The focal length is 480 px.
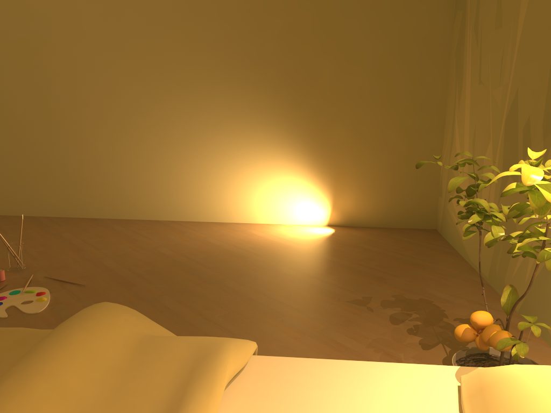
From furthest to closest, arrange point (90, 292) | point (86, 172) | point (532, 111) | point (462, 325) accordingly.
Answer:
point (86, 172), point (90, 292), point (532, 111), point (462, 325)

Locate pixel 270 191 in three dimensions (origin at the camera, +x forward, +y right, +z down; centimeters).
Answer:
(395, -4, -13)

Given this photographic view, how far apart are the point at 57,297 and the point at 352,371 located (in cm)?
187

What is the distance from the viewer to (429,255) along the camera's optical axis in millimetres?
3225

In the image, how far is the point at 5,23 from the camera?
3.84 meters

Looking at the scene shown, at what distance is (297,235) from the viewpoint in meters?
3.66

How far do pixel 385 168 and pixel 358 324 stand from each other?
1.92 meters

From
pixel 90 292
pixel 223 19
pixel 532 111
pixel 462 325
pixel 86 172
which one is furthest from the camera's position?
pixel 86 172

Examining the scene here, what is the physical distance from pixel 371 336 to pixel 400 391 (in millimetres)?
1073

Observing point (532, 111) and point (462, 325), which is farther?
point (532, 111)

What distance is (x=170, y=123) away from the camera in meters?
3.90

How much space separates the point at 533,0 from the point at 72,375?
247 cm

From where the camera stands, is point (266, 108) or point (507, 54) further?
point (266, 108)

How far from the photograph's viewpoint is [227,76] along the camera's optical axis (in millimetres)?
3784

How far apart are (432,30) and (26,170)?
3.50m

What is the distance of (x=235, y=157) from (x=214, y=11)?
114cm

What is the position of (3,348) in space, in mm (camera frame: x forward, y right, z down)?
(1103, -629, 328)

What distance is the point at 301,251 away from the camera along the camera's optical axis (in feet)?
10.7

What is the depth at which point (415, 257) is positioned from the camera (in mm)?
3175

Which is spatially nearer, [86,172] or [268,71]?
[268,71]

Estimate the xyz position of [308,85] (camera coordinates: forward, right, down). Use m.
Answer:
(3.75, 0.26, -0.95)

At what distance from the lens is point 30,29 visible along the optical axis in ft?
12.6

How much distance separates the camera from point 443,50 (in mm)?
3616
